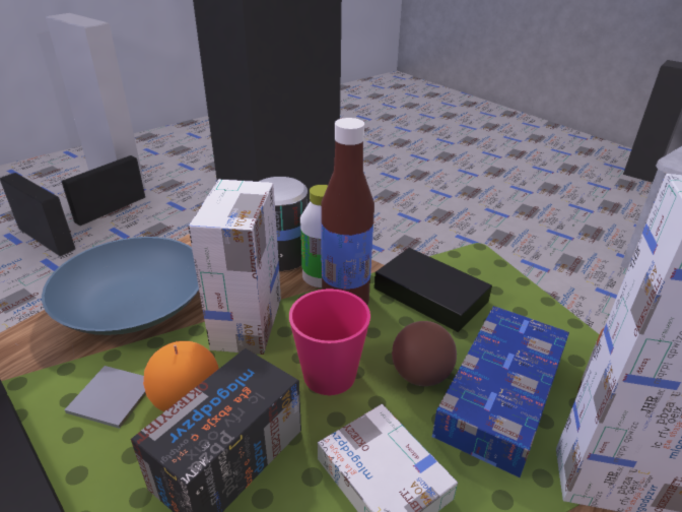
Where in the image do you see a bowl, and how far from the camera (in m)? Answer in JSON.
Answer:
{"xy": [122, 285], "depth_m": 0.684}

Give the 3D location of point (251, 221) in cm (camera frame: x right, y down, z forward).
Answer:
(-8.6, -3.3, 51.1)

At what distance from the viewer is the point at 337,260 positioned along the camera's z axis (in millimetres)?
606

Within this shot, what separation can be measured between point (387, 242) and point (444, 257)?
152.7 cm

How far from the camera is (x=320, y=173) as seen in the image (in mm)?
1946

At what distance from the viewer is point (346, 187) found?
563mm

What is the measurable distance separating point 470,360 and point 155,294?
0.39 meters

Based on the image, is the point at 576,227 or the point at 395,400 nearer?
the point at 395,400

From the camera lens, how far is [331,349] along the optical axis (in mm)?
495

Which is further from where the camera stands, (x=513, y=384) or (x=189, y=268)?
(x=189, y=268)

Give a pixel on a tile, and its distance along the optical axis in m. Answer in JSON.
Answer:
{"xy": [109, 397], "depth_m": 0.536}

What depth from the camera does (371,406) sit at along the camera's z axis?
53.6cm

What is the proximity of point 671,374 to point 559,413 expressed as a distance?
0.19 meters

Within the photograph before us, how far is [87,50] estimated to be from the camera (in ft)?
7.17

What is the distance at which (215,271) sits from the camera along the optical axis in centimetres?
53.2

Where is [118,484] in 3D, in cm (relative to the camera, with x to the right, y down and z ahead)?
(-19.3, 19.7, 46.5)

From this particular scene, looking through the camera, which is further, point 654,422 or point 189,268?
point 189,268

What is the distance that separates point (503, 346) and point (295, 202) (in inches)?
11.83

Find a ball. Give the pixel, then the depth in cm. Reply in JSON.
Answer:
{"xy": [424, 354], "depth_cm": 51.9}

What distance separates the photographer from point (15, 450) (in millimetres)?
478

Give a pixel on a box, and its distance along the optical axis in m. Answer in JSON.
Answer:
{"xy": [501, 390], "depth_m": 0.503}
